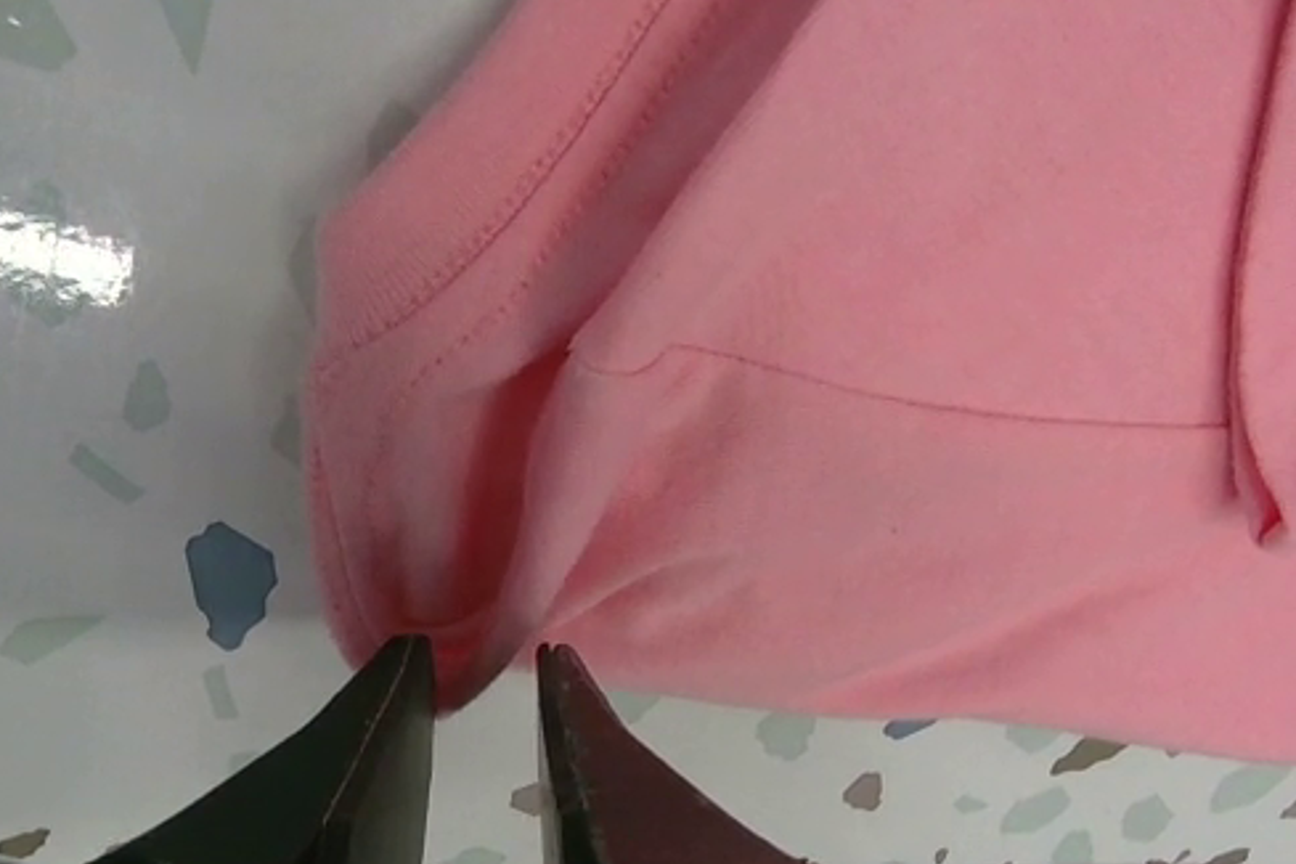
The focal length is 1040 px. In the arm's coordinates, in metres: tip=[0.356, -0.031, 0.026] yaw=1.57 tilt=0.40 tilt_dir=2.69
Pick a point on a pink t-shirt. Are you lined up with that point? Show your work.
Pink t-shirt: pixel (849, 322)
Spot straight below the gripper: (477, 638)
Offset right in the picture ~ 0.054 m
Offset up in the picture ~ 0.044 m
Picture right, in the arm's axes = (cos(yaw), sin(yaw)) = (cos(1.57), sin(1.57)) = (0.001, 1.000)
Picture up, in the arm's axes = (-sin(yaw), cos(yaw)) = (-1.000, 0.001)
Move = offset right * picture right + offset up * picture up = 0.054 * (0.001, 1.000) + 0.044 * (-1.000, 0.001) = (-0.044, 0.054) m
New position = tip + move = (0.356, -0.031) + (-0.044, 0.054) = (0.312, 0.023) m
Length of the move = sqrt((-0.044)**2 + 0.054**2) = 0.070 m
Lined up (within 0.02 m)? 0.070 >= 0.02, so no
